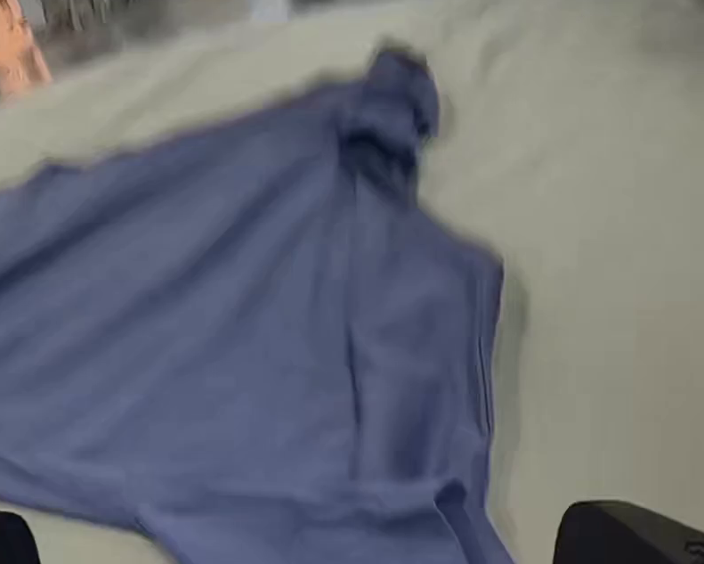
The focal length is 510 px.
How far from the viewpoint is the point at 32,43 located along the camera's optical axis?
574.7 cm

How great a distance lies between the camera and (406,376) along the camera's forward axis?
25.4 centimetres

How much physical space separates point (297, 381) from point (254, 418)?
3.1 centimetres

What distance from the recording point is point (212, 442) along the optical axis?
0.251 m

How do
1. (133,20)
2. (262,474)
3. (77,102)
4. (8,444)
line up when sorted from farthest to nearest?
(133,20) → (77,102) → (8,444) → (262,474)

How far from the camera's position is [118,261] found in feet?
1.252

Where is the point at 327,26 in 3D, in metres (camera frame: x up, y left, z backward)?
(0.461, 0.034, -0.841)

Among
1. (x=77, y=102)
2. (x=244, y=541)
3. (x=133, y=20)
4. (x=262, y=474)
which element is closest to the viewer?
(x=244, y=541)

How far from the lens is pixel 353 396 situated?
258 millimetres

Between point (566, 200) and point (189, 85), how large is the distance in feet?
1.970

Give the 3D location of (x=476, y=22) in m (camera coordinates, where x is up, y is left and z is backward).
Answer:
(0.400, -0.203, -0.713)

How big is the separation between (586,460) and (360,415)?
4.44 inches

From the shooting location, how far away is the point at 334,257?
33.6 centimetres

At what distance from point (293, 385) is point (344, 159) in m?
0.223

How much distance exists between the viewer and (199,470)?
0.238 m

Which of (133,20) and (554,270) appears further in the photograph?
(133,20)

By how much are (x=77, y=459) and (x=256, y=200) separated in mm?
239

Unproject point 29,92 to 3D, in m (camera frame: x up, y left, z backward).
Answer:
(0.493, 0.812, -1.058)

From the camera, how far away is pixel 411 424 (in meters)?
0.236

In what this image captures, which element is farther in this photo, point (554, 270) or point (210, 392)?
point (554, 270)

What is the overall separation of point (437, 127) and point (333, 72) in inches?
9.32

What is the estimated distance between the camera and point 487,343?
0.262 meters
